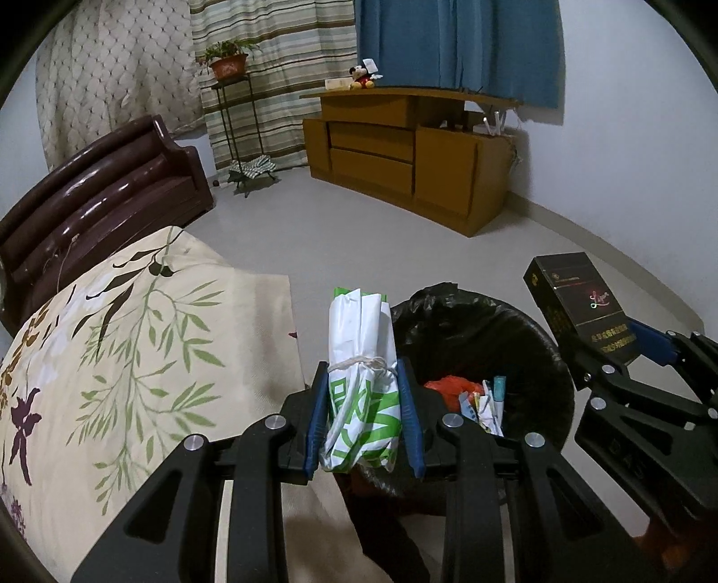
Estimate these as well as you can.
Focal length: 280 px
Question: Going by depth from the camera, is the spot at pixel (269, 185) the nearer one relative to the black-lined trash bin at (530, 341)? Answer yes or no.
Answer: No.

Question: Give me the range from the camera to the wooden cabinet at (404, 152). Roughly is fine.
Answer: 1.2 metres.

Question: Compute the depth of the spot at pixel (392, 161) in camera coordinates. Roughly is fine.
Answer: 1.3 metres.

Question: Given the spot at pixel (525, 244) and the floral cloth at (135, 341), return the one farther from the camera.
Answer: The spot at pixel (525, 244).

Question: Looking at this photo, is the spot at pixel (522, 154) or the spot at pixel (588, 282) farther from where the picture was taken?
Answer: The spot at pixel (522, 154).

